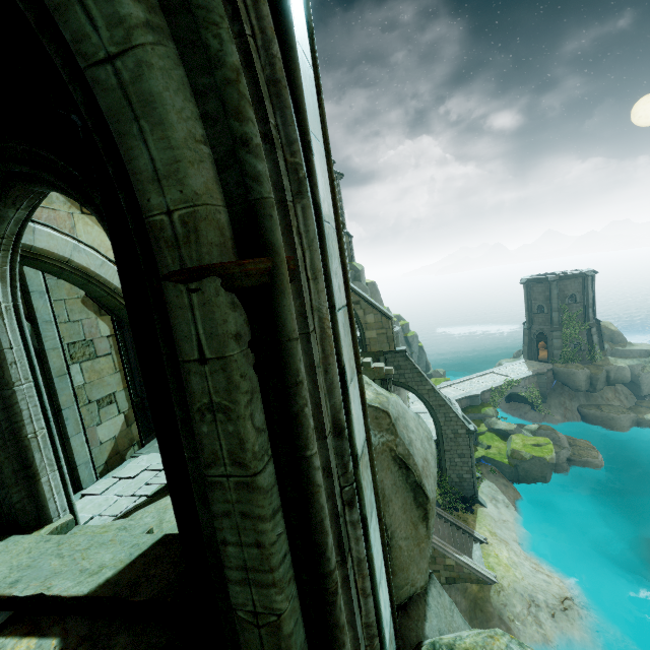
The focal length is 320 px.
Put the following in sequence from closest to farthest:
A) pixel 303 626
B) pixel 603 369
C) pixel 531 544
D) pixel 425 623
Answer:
pixel 303 626
pixel 425 623
pixel 531 544
pixel 603 369

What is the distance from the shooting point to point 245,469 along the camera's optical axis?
1442 mm

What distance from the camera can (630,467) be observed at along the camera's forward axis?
1148 inches

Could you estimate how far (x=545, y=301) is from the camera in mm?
36594

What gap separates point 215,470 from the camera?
4.86 feet

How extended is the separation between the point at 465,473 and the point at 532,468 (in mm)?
6437

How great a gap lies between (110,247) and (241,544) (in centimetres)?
728

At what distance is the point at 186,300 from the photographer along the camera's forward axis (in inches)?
54.0

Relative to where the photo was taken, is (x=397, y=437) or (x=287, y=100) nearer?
(x=287, y=100)

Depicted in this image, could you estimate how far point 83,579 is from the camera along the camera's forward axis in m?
3.50

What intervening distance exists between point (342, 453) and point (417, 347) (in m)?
40.0

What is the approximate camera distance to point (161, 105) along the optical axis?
3.80 feet

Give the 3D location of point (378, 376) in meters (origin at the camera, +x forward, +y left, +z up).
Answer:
(18.53, -3.04, -2.92)

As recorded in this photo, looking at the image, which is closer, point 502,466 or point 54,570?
point 54,570

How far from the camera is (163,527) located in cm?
468

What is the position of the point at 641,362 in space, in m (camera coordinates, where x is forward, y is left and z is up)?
(34.94, -34.01, -3.99)

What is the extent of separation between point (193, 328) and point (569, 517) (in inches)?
1241

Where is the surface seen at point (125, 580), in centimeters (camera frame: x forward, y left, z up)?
(342, 210, -268)

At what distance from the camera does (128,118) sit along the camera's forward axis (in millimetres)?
1195

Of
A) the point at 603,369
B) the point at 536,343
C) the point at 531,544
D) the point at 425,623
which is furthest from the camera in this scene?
the point at 536,343

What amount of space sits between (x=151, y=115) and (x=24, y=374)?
5.30 meters

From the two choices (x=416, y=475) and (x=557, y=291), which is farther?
(x=557, y=291)

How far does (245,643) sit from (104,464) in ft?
38.1
